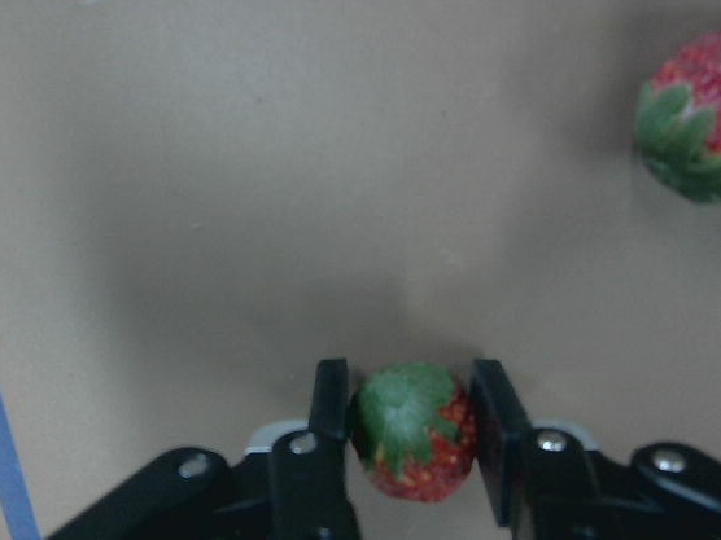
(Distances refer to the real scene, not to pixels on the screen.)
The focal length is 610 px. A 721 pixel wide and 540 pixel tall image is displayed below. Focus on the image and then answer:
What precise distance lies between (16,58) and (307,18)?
0.066 metres

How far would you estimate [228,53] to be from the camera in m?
0.129

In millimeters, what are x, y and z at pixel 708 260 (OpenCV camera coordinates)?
(80, -2, 138)

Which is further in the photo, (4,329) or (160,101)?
(4,329)

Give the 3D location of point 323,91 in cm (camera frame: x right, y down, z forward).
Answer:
(-0.8, -3.9, 13.0)

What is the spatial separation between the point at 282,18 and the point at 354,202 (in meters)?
0.042

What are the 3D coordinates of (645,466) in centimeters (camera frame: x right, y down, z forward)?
(5.0, 3.5, 10.7)

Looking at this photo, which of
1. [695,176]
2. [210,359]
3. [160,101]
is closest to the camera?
[695,176]

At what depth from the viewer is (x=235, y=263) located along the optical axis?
0.147 metres

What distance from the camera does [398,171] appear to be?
0.445 feet

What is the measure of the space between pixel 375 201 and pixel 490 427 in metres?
0.056

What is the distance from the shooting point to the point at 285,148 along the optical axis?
13.6 cm

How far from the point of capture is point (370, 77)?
5.04 inches

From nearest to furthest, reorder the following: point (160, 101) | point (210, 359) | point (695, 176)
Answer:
point (695, 176)
point (160, 101)
point (210, 359)

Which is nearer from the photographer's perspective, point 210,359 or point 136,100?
point 136,100

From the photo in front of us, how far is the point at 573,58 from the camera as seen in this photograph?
0.124m

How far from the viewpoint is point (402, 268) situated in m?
0.144

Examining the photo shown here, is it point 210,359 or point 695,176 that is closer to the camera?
point 695,176

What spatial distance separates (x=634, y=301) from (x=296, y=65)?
95mm

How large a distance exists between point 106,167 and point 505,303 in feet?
0.324

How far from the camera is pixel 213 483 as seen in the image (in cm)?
10.6

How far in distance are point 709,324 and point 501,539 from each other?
8.2 cm

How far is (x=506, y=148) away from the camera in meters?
0.132
